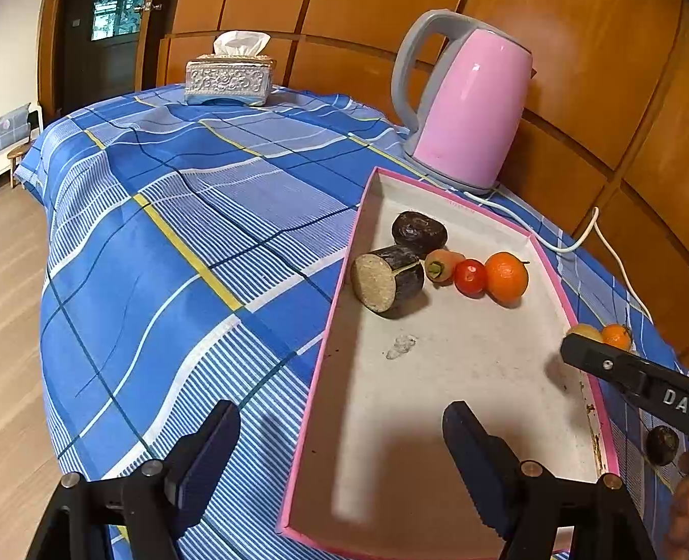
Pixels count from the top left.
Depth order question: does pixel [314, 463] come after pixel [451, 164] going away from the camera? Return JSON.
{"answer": false}
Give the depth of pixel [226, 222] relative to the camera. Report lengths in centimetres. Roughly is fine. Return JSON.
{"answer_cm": 22}
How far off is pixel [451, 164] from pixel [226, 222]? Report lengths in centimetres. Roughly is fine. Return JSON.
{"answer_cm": 31}
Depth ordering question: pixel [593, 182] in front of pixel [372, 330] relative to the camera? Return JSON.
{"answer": false}
